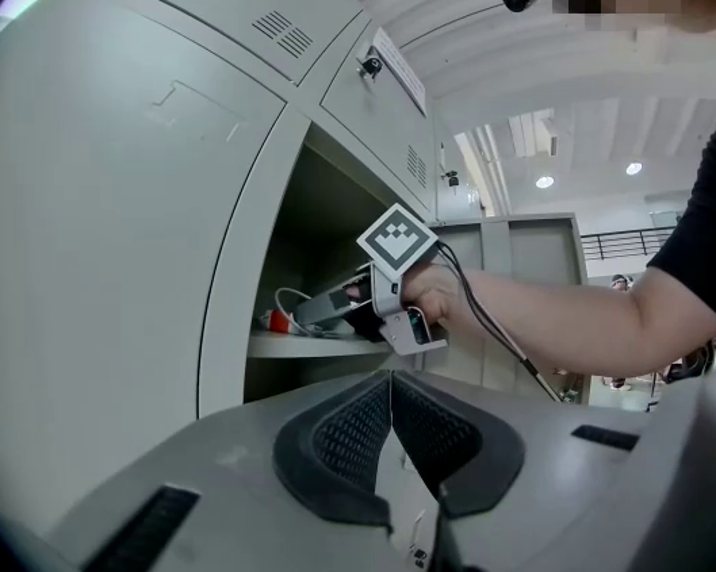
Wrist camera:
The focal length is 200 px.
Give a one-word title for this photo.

Lockers

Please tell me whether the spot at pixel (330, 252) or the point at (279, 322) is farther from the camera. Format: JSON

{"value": "spot at pixel (330, 252)"}

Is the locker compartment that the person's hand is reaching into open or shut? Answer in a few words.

It is open.

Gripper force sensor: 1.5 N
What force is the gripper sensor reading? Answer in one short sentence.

The gripper force sensor reads 1.5 N.

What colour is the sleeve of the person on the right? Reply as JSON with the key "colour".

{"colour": "black"}

